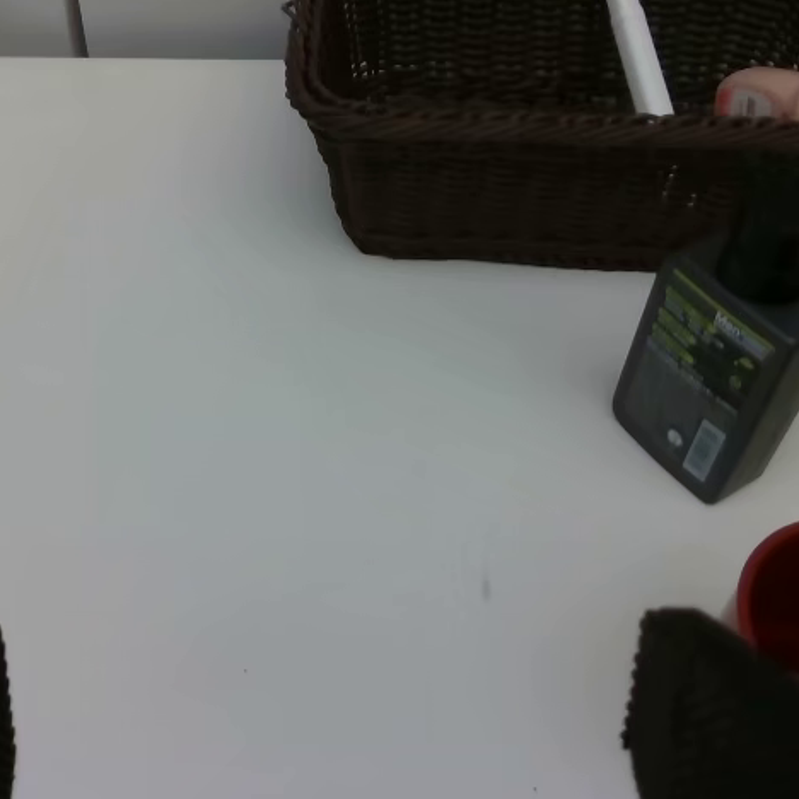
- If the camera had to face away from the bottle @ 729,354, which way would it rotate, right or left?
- left
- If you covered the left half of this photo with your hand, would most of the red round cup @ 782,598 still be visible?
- yes
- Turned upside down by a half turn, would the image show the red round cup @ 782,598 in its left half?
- yes
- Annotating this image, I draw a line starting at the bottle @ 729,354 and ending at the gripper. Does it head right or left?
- left
